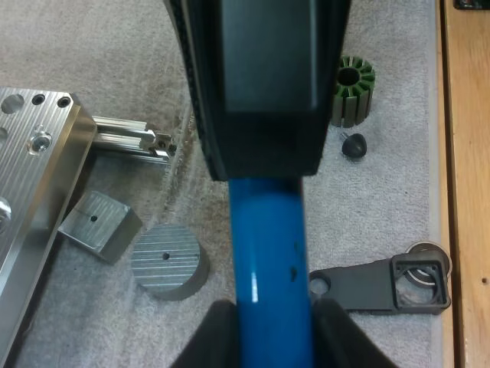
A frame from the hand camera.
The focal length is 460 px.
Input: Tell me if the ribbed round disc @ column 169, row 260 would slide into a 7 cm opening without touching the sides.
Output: Yes.
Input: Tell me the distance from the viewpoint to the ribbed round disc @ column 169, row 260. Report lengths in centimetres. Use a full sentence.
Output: The ribbed round disc @ column 169, row 260 sits 32.0 cm from the camera.
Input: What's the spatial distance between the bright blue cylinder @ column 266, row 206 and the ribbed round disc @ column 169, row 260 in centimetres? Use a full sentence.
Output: Measured in 3D, the distance from the bright blue cylinder @ column 266, row 206 to the ribbed round disc @ column 169, row 260 is 22.6 cm.
